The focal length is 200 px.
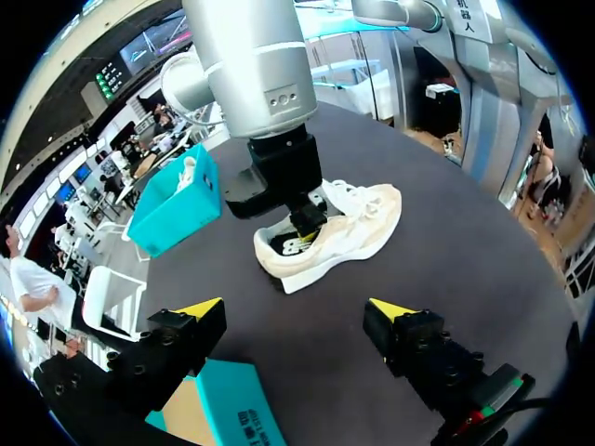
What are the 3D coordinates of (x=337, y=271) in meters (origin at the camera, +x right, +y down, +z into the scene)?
(0.075, 0.078, 0.337)

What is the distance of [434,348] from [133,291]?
1.837m

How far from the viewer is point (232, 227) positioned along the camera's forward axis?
50.0cm

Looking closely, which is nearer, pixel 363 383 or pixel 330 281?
pixel 363 383

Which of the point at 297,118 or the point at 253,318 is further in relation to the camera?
the point at 253,318

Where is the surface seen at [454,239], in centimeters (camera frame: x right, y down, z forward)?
(30.4, 2.2, 28.8)

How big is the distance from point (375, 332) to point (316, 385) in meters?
0.231

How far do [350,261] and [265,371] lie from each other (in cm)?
24.5

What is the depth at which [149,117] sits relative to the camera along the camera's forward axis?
12.921ft

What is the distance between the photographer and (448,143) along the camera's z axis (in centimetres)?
147.0

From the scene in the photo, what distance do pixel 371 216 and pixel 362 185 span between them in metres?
0.171

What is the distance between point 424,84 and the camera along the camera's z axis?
127.8cm

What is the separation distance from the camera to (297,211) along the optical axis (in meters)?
0.242

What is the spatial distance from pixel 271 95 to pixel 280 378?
365 millimetres

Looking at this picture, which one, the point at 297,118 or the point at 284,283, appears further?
the point at 284,283

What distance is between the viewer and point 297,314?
311mm

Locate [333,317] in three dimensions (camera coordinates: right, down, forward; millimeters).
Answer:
(60, 144, 289)

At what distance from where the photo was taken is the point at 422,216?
342mm

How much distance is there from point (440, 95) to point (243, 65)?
218.8 cm

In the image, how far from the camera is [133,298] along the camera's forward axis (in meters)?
1.110

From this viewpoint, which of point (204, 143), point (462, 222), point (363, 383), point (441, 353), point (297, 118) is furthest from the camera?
point (204, 143)

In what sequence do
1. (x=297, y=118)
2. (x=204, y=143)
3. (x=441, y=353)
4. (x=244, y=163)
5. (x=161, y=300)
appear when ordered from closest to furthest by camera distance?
(x=441, y=353)
(x=297, y=118)
(x=161, y=300)
(x=244, y=163)
(x=204, y=143)

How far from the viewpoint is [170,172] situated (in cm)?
71.2
